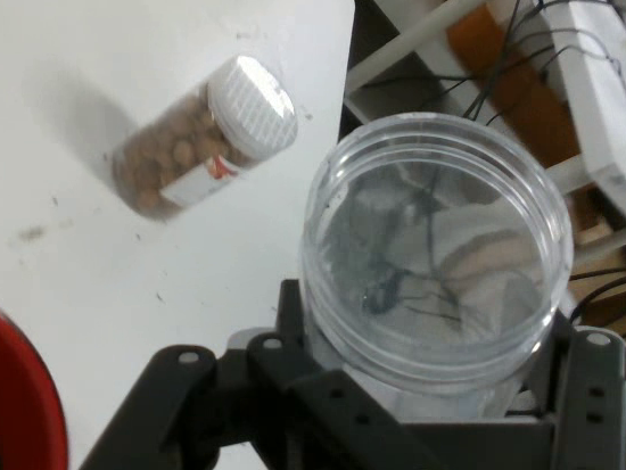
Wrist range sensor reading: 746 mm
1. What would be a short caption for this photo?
Robot gripper with clear container above white table
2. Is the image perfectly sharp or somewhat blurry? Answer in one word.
Blurry
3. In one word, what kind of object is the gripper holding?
Jar
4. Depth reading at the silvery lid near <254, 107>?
420 millimeters
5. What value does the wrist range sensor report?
The wrist range sensor reports 746 mm.
